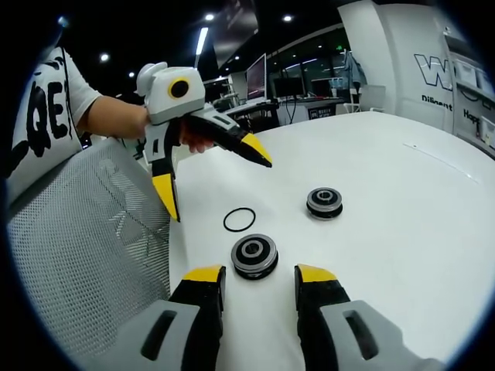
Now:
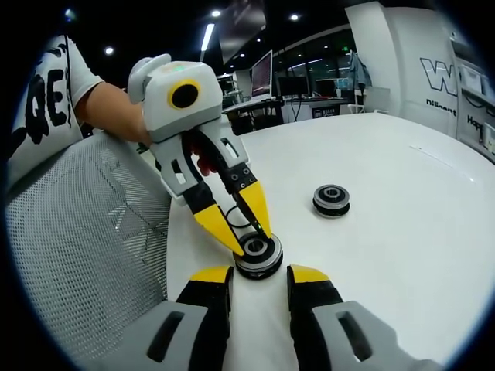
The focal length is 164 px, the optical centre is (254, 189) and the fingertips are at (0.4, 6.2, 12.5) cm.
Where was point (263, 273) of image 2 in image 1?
[260, 274]
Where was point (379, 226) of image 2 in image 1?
[372, 225]
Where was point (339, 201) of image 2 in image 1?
[332, 203]
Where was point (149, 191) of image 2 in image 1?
[147, 196]
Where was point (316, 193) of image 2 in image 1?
[309, 197]
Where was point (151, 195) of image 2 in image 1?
[149, 200]
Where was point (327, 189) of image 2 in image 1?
[320, 192]
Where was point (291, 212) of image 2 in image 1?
[285, 215]
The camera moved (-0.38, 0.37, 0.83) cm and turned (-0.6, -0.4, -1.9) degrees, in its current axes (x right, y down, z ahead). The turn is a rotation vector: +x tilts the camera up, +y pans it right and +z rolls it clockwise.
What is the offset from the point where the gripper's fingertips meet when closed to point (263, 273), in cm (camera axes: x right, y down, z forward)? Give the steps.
In image 1: (260, 274)
Lens distortion: small
Without the rotation = (260, 274) rotated by (0.6, 0.4, 1.9) degrees = (258, 272)
Disparity in x = 258 − 263 = -5 px, too small to triangulate
Estimated depth ≈ 11.7 cm
Right of the camera ≈ 0.6 cm
Down from the camera ≈ 6.6 cm
Offset = (right, down, depth) − fingertips = (0.6, 6.6, 11.7) − (0.4, 6.2, 12.5) = (0.2, 0.4, -0.8) cm
Would the fingertips close on that exact spot? yes
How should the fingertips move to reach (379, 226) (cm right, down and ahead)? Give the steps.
In image 1: (372, 225)
Lens distortion: too large to triangulate
Estimated depth ≈ 13.3 cm
Right of the camera ≈ 13.1 cm
Down from the camera ≈ 3.8 cm
Offset = (right, down, depth) − fingertips = (13.1, 3.8, 13.3) − (0.4, 6.2, 12.5) = (12.7, -2.4, 0.8) cm
Would the fingertips close on that exact spot? no
